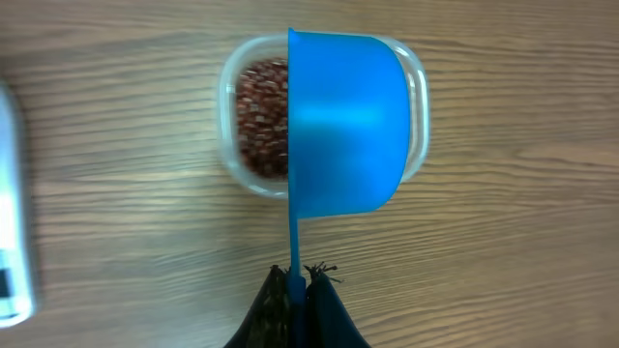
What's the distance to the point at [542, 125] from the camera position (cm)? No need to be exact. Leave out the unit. 37
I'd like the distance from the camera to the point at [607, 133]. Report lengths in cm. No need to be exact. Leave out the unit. 39
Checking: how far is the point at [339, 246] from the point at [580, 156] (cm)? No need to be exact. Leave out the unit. 33
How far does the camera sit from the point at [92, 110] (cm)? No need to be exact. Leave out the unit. 26
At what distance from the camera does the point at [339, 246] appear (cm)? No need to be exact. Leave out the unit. 31
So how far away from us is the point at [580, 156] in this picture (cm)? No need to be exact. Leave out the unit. 38
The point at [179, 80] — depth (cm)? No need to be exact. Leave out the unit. 27
